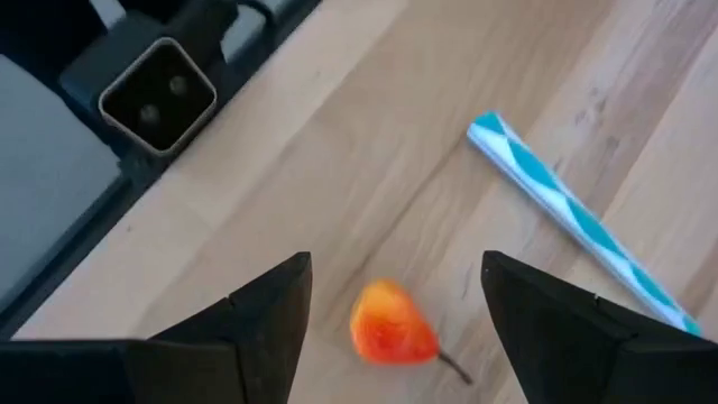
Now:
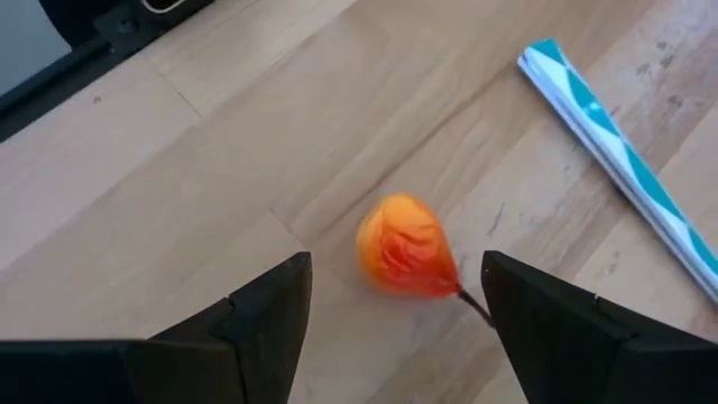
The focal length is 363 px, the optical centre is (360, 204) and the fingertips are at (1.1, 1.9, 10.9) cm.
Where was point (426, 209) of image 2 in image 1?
[401, 291]
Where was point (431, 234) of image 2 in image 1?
[407, 314]
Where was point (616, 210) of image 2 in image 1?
[571, 255]
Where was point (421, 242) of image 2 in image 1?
[401, 321]
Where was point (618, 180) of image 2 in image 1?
[568, 228]
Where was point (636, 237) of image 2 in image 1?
[591, 276]
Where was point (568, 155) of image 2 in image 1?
[522, 211]
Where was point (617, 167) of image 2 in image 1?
[563, 220]
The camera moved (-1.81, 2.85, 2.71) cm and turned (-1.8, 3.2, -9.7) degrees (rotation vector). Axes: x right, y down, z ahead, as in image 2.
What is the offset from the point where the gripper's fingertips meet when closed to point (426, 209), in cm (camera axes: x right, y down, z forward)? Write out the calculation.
In image 1: (401, 291)
Lens distortion: small
With the camera's turn undone = (401, 291) rotated by (1.8, -3.2, 9.7) degrees = (366, 283)
Parallax in y = 283 - 209 = 74 px
Pixels from centre = 283 - 204 = 79 px
Depth = (focal length * move down - pixels from centre * move ahead) / parallax = (363 * 2.85 - 79 * 2.71) / 74 = (1034.55 - 214.09) / 74 = 820.46 / 74 = 11.1 cm
Right of the camera = (x - centre x) * depth / focal length = (426 - 360) * 11.1 / 363 = 2.0 cm
Down from the camera = (y - centre y) * depth / focal length = (209 - 204) * 11.1 / 363 = 0.2 cm
Offset = (right, down, depth) - fingertips = (2.0, 0.2, 11.1) - (1.1, 1.9, 10.9) = (0.9, -1.7, 0.2) cm
Would closing now pinch that exact spot? maybe
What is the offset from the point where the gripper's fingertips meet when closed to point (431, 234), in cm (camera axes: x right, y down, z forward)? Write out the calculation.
In image 1: (407, 314)
Lens distortion: small
With the camera's turn undone = (407, 314) rotated by (1.8, -3.2, 9.7) degrees = (368, 306)
Parallax in y = 306 - 234 = 72 px
Pixels from centre = 306 - 204 = 102 px
Depth = (focal length * move down - pixels from centre * move ahead) / parallax = (363 * 2.85 - 102 * 2.71) / 72 = (1034.55 - 276.42) / 72 = 758.13 / 72 = 10.5 cm
Right of the camera = (x - centre x) * depth / focal length = (431 - 360) * 10.5 / 363 = 2.1 cm
Down from the camera = (y - centre y) * depth / focal length = (234 - 204) * 10.5 / 363 = 0.9 cm
Offset = (right, down, depth) - fingertips = (2.1, 0.9, 10.5) - (1.1, 1.9, 10.9) = (1.0, -1.0, -0.4) cm
Would closing now pinch that exact spot? maybe
